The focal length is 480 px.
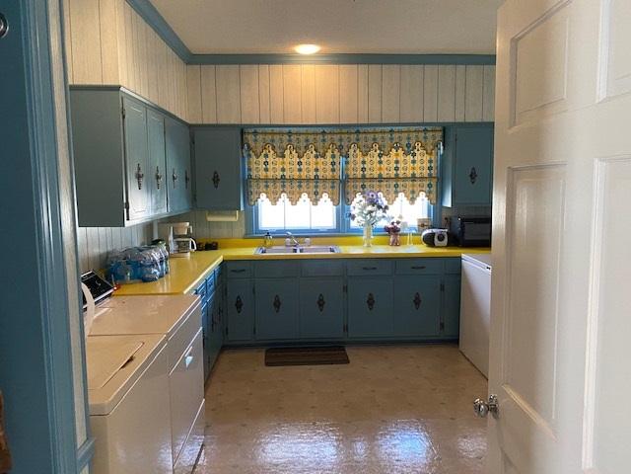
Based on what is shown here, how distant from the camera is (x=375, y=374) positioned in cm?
376

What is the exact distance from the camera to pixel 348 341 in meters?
4.36

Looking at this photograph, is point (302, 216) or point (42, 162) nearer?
point (42, 162)

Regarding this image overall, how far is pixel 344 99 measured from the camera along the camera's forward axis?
4375mm

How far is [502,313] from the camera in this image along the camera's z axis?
1.22 metres

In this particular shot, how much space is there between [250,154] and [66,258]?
3674 millimetres

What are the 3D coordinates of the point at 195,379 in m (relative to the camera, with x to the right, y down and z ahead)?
(-0.67, 0.79, 2.69)

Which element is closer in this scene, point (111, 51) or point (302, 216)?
point (111, 51)

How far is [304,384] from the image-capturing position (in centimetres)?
358

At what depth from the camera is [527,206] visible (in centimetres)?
106

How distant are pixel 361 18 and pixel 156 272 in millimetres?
2205

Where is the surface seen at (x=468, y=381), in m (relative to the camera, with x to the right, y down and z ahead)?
(1.15, 1.08, 3.61)

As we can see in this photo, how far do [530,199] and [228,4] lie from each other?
2638 mm

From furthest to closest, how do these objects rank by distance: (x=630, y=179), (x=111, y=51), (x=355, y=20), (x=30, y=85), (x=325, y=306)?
(x=325, y=306)
(x=355, y=20)
(x=111, y=51)
(x=30, y=85)
(x=630, y=179)

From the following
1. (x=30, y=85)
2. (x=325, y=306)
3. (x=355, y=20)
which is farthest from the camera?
(x=325, y=306)

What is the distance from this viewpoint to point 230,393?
346 centimetres

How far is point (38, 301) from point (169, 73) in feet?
10.1

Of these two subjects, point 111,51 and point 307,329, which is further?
point 307,329

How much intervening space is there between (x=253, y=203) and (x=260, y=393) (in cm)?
192

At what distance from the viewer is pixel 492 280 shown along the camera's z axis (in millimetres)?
1303

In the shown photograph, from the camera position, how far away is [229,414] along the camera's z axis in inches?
124

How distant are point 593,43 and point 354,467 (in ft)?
7.65

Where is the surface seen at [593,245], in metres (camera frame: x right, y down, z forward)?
(0.47, 0.01, 0.82)
